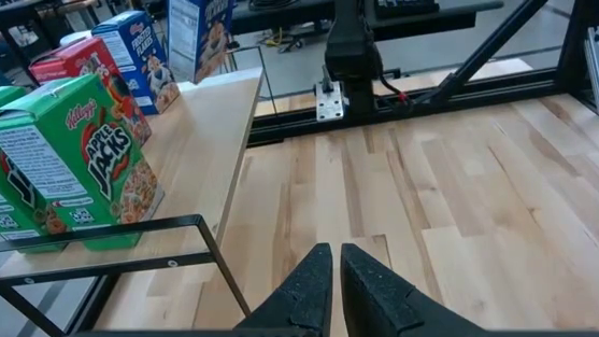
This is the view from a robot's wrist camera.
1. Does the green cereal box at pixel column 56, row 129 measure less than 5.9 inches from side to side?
yes
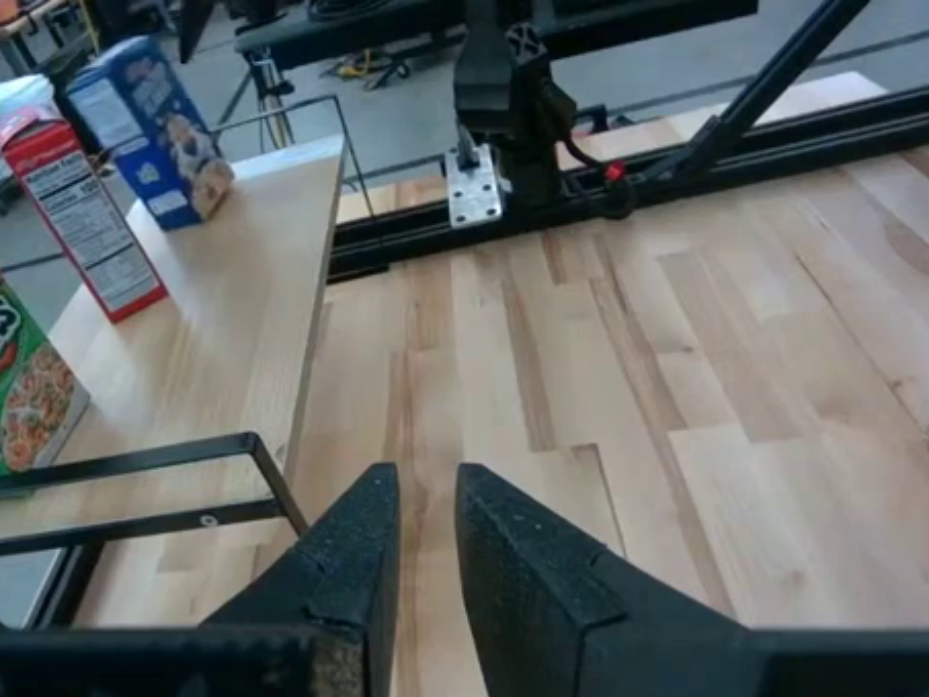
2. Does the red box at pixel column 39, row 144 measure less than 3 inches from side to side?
yes
